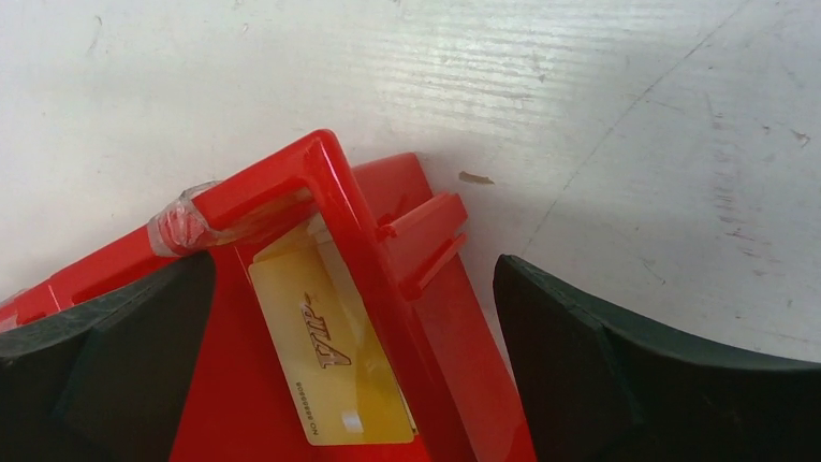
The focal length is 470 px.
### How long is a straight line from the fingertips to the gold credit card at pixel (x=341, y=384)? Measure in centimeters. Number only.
7.3

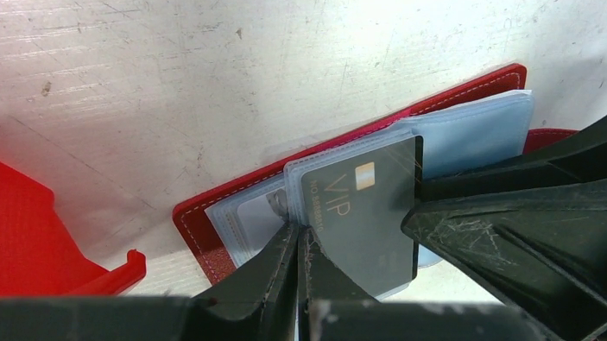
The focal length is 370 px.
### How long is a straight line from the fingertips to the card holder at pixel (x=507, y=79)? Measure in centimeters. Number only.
11.3

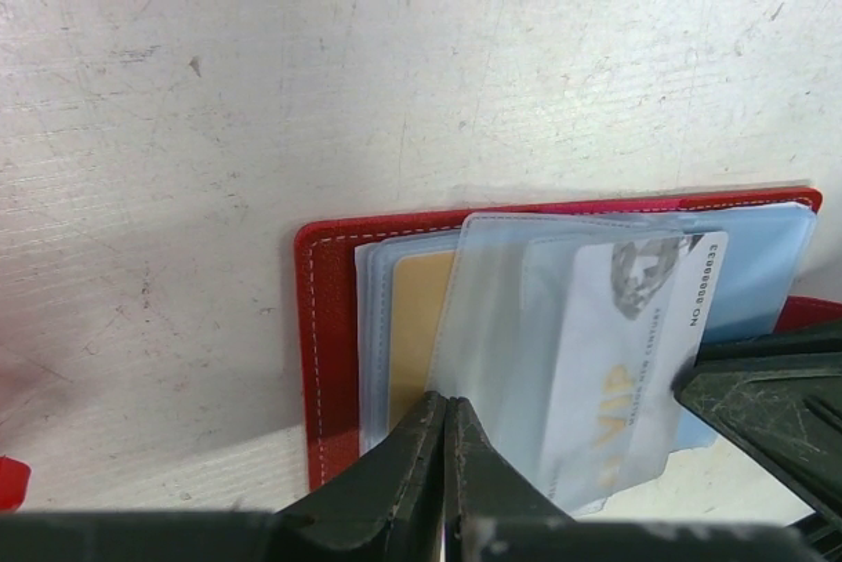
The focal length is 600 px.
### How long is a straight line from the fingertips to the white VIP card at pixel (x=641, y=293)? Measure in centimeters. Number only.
6.0

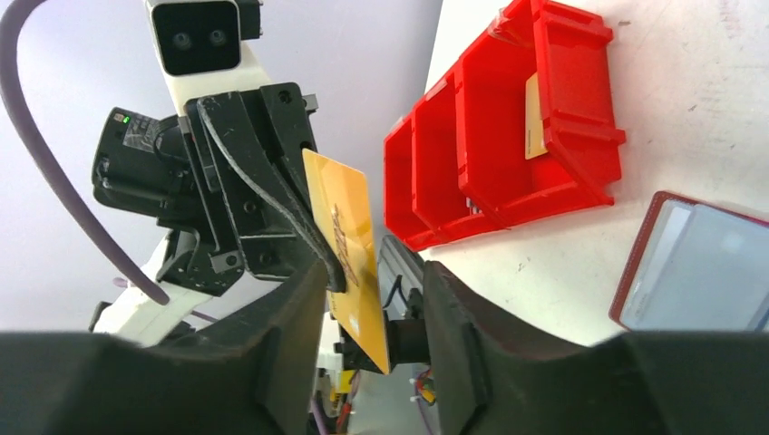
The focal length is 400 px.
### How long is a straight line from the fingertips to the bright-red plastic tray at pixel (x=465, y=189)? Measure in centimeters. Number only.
25.3

